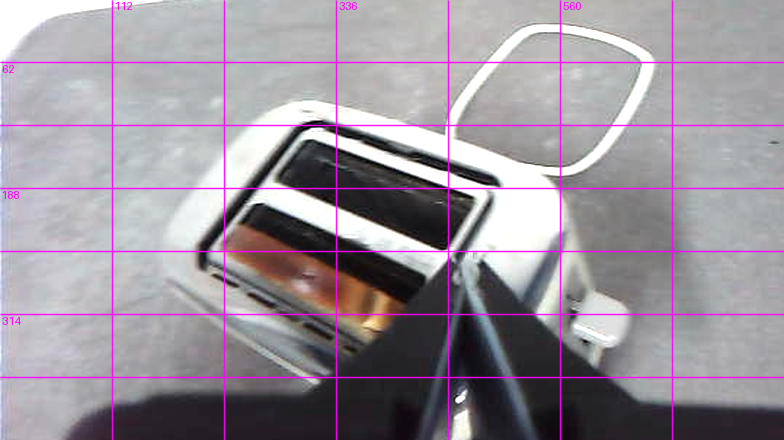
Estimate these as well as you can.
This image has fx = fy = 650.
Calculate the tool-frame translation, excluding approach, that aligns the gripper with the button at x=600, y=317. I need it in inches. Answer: right: 2.7, down: 5.9
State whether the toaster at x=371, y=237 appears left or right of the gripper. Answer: left
